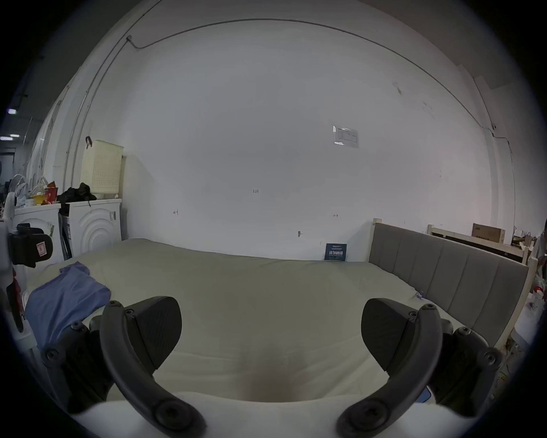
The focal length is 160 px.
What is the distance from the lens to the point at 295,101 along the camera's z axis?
1076mm

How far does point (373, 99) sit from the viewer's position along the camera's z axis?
1.07m

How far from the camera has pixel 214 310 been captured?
0.49 meters

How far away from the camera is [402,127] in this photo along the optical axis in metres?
1.10

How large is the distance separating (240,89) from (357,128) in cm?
104.5

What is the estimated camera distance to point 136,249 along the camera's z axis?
34.28 inches

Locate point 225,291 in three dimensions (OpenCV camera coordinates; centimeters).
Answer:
(-20.8, 30.6, 63.0)

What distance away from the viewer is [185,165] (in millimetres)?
1113

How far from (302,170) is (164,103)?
1.45m

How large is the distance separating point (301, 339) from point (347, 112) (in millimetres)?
1540

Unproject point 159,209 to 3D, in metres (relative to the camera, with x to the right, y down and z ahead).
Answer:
(-0.953, -0.081, 1.141)

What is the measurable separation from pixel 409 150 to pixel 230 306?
1.90m

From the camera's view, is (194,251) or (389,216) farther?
(389,216)

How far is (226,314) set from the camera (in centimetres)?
47.9

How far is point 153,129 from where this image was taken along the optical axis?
1.07 meters

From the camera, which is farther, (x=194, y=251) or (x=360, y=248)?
(x=360, y=248)

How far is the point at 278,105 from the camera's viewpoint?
3.539 feet

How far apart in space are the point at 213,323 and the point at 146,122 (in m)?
1.75

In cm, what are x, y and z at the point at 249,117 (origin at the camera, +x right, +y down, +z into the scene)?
(-18.6, -79.1, 108.6)

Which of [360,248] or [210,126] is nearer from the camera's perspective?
[210,126]

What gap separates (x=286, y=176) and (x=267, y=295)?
2.675 ft
